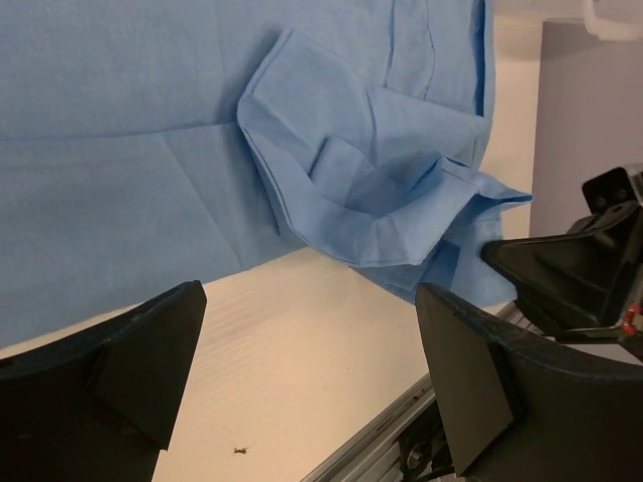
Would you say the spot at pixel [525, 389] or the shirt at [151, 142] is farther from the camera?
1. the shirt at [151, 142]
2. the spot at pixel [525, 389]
1

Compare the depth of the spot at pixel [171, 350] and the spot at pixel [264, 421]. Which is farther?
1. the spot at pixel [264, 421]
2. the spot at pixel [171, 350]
1

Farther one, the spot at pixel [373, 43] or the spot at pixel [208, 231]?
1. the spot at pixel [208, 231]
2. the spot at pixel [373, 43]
2

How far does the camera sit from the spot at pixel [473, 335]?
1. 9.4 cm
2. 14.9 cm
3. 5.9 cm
1

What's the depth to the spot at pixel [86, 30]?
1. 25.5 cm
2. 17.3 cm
2

